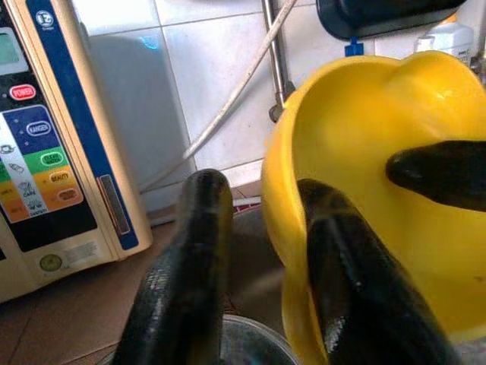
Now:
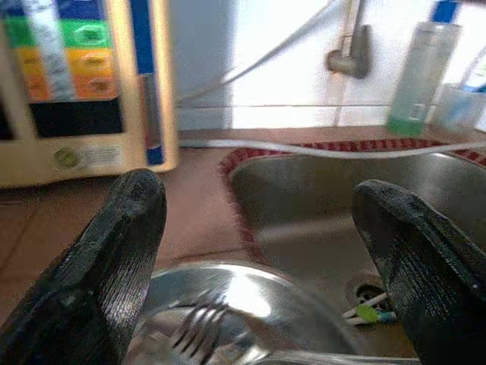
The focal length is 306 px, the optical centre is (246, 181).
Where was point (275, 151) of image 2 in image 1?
[244, 206]
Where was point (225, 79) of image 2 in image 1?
[185, 155]
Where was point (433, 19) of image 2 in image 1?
hidden
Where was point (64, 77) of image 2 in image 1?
[36, 197]
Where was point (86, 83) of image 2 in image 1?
[55, 196]
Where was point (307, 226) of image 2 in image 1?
hidden
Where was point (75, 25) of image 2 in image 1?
[37, 155]
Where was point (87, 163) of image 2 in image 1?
[70, 262]
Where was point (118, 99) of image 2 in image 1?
[84, 202]
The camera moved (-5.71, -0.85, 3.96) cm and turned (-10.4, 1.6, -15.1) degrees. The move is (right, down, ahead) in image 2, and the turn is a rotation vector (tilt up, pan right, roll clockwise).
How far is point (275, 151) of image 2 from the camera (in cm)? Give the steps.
Match in image 1: (244, 206)
Lens distortion: small
Without the rotation = (244, 206) rotated by (10.4, -1.6, 15.1) degrees = (236, 148)
Shift in x = 236 − 275 = -39 px
Pixels from centre = 236 − 246 = -10 px
Depth = (focal length × move right − pixels from centre × move ahead) ÷ shift = (306 × (-5.71) − (-10) × 3.96) ÷ (-39) = (-1747.26 − (-39.6)) ÷ (-39) = -1707.66 ÷ (-39) = 43.8 cm
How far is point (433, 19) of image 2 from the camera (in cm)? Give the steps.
Match in image 1: hidden, so can't triangulate
Depth ≈ 45.7 cm
